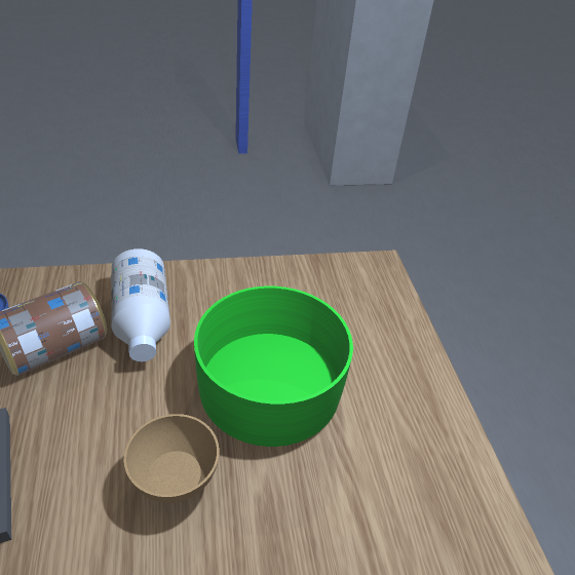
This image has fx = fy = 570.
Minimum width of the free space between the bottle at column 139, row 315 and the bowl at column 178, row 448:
98 mm
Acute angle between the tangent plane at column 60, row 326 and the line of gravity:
39 deg
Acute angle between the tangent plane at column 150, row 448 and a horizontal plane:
60 deg
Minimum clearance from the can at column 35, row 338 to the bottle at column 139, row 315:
5 mm
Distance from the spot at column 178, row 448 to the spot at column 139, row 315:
159 mm
